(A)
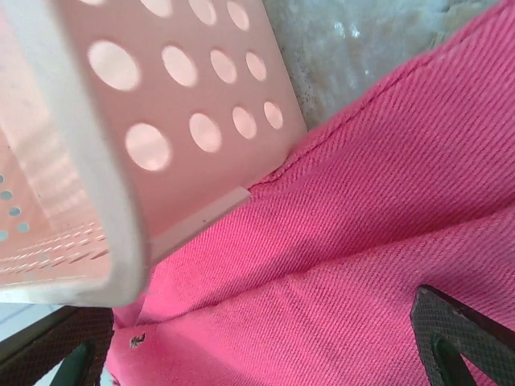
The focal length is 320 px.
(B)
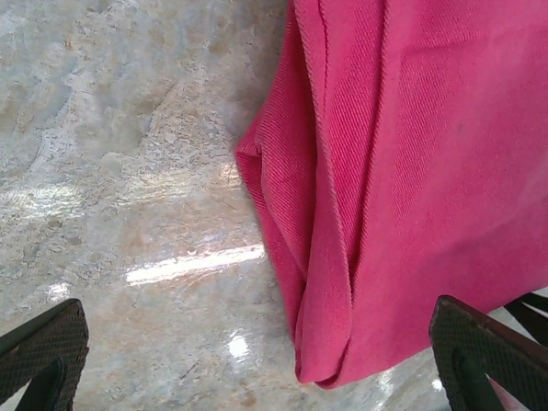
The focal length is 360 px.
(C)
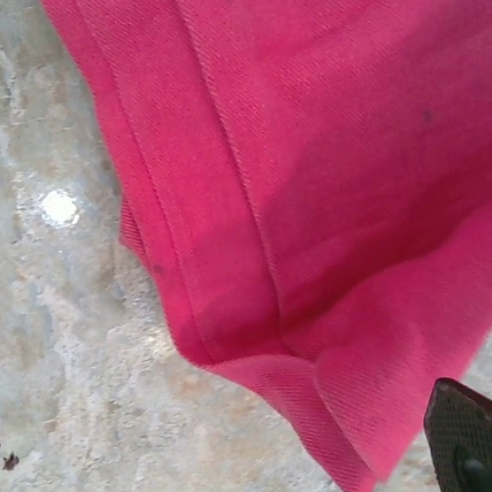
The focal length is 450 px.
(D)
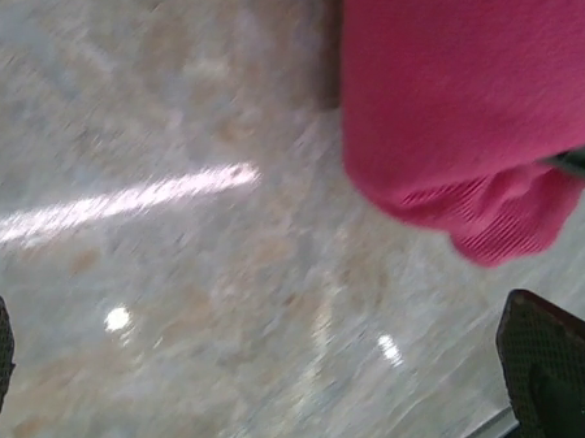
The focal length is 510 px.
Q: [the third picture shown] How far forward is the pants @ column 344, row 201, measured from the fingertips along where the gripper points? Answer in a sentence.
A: The approach depth from the fingertips to the pants @ column 344, row 201 is about 11.9cm.
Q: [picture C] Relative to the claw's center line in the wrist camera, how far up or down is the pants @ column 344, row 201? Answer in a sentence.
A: In the eye-in-hand camera, the up/down gap between the gripper's aim and the pants @ column 344, row 201 is 0.2cm up.
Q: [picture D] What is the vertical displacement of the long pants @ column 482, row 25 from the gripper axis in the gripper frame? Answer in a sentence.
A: Seen from the wrist camera, the long pants @ column 482, row 25 sit off the gripper axis vertically, at 4.9cm up.
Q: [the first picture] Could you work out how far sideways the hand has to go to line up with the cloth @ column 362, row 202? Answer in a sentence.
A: The off-center distance of the cloth @ column 362, row 202 from the gripper centerline is 3.5cm to the right.
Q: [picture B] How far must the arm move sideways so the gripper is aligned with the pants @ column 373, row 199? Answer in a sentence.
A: The left/right gap between the gripper fingers and the pants @ column 373, row 199 measures 6.4cm to the right.
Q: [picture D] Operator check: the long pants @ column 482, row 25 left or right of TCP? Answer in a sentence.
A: The long pants @ column 482, row 25 are positioned to the gripper's right.
